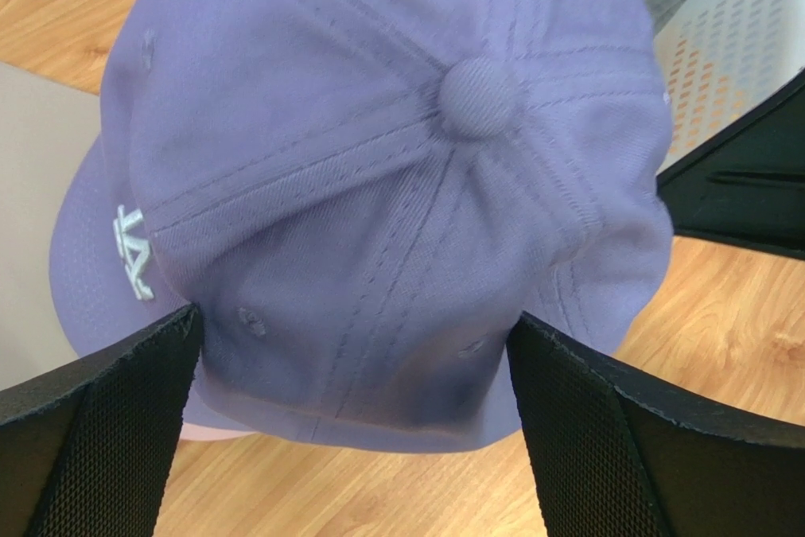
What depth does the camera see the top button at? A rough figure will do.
9 centimeters
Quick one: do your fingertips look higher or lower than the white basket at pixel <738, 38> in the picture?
Lower
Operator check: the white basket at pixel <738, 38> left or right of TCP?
Right
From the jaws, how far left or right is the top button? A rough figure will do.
Right: 2 centimeters
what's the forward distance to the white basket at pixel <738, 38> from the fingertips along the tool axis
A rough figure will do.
27 centimeters
